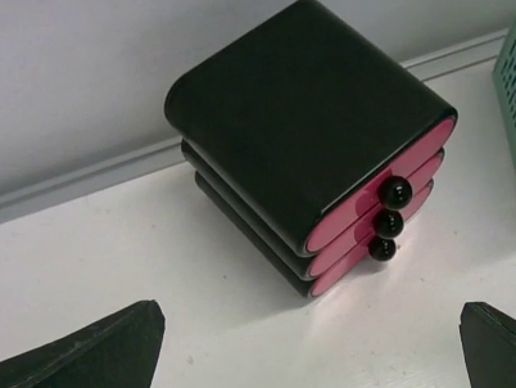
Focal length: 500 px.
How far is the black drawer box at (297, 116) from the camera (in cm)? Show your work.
Real span: about 22.8 cm
Edge pixels: (229, 44), (402, 227)
Span in pixels = sqrt((402 - 229)^2 + (227 - 44)^2) = 252 px
Depth = focal length * real span / span in pixels = 500 * 22.8 / 252 = 45.2 cm
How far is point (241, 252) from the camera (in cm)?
56.9
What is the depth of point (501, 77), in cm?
64.5
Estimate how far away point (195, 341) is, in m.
0.529
